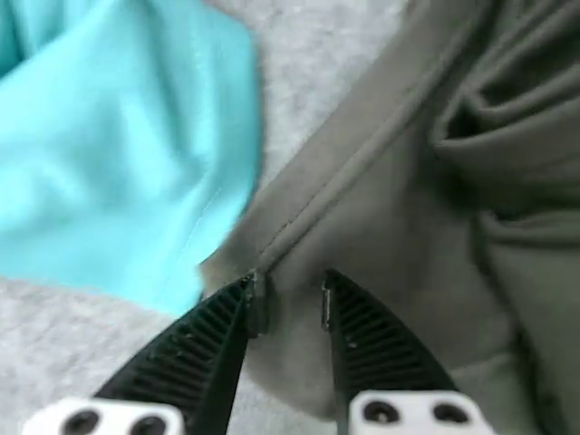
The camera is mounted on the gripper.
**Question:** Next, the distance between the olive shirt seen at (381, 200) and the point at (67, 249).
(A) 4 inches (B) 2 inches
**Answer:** (A)

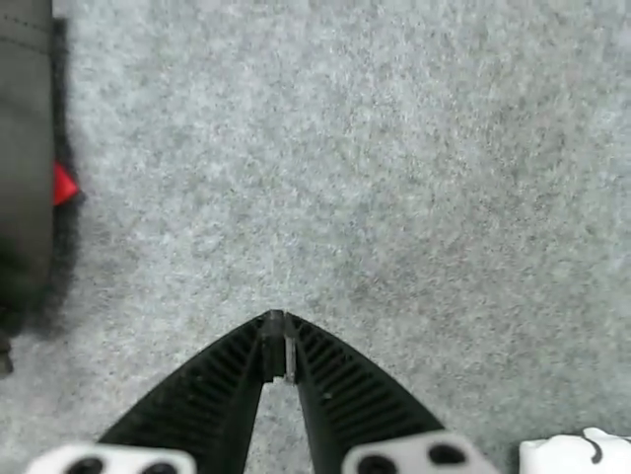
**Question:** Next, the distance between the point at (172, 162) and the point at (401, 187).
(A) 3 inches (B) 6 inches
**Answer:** (A)

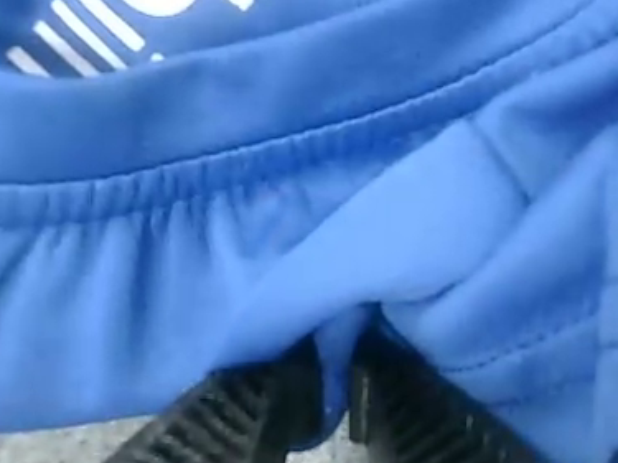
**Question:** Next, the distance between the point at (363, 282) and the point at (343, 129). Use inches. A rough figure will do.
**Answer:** 1 inch

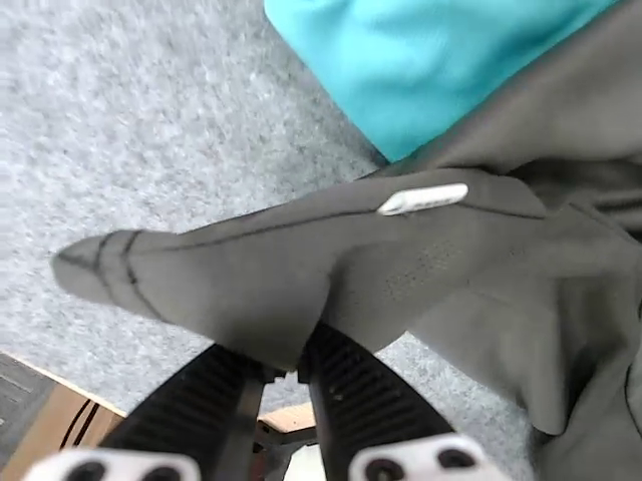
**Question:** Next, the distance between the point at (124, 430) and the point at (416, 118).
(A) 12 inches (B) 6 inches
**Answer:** (B)

